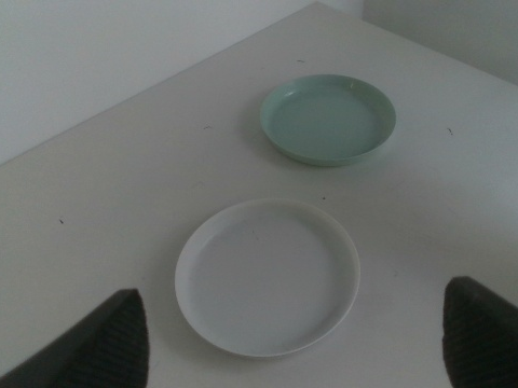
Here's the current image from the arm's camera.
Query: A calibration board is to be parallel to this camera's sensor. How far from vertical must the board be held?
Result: 45°
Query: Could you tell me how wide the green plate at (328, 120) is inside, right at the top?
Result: 7 inches
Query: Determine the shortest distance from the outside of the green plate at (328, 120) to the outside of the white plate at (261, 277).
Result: 3 inches
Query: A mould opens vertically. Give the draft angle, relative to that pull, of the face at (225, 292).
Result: 89°
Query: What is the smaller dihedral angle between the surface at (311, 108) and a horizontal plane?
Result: 1°
